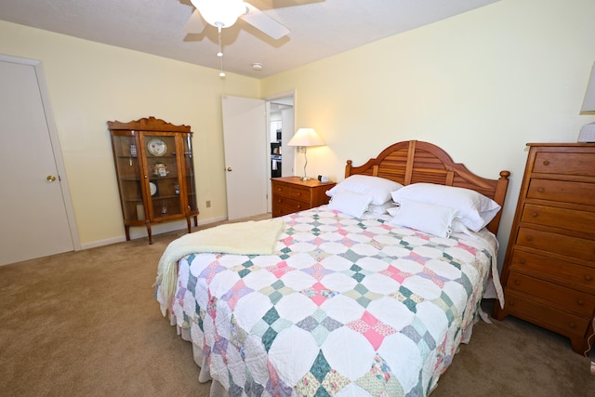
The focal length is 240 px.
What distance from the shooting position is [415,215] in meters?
1.93

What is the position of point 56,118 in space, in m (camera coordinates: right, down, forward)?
(-2.71, -0.90, 2.71)

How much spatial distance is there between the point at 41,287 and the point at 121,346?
1.33 metres

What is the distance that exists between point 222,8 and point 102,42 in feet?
7.99

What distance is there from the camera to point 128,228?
330 centimetres

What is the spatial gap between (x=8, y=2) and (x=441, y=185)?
398cm

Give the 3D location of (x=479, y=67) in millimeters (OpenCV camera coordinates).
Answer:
(1532, -1105, 2035)

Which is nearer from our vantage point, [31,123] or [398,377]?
[398,377]

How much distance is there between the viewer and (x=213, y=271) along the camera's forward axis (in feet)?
4.27

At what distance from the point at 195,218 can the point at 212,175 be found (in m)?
0.76

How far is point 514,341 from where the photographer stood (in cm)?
170

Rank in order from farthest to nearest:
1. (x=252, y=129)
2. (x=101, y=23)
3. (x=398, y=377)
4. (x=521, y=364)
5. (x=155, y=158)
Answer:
(x=252, y=129)
(x=155, y=158)
(x=101, y=23)
(x=521, y=364)
(x=398, y=377)

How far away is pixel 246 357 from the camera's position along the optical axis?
38.8 inches

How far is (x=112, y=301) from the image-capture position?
2082 millimetres

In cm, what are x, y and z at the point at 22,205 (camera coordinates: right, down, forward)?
(-302, 7, 265)

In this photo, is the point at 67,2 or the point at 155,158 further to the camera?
the point at 155,158

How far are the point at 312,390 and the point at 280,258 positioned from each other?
0.69 meters

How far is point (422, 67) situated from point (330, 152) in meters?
1.40

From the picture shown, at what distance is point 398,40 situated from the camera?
2.45 meters

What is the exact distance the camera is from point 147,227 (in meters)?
3.18

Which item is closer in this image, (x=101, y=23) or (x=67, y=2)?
(x=67, y=2)

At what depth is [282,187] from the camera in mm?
3324

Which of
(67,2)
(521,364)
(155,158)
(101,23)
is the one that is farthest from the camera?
(155,158)
